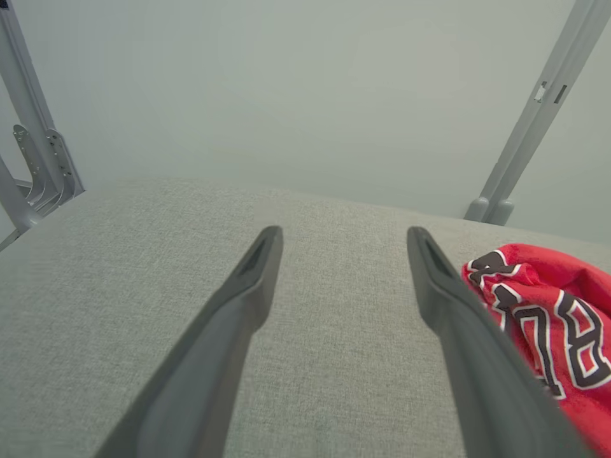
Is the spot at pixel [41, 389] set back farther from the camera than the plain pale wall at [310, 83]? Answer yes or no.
no
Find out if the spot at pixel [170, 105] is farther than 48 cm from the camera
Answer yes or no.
yes
